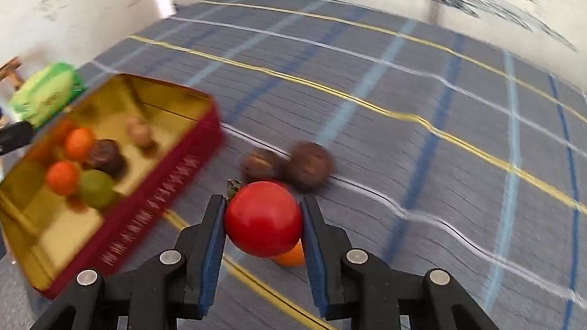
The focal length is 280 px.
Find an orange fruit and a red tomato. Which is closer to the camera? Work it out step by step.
Orange fruit: pixel (63, 175), depth ~ 23.9 cm
Red tomato: pixel (262, 216), depth ~ 9.8 cm
Compare the depths: 9.8 < 23.9
Closer: red tomato
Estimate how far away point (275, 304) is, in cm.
16.7
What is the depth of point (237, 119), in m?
0.309
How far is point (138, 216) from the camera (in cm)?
20.3
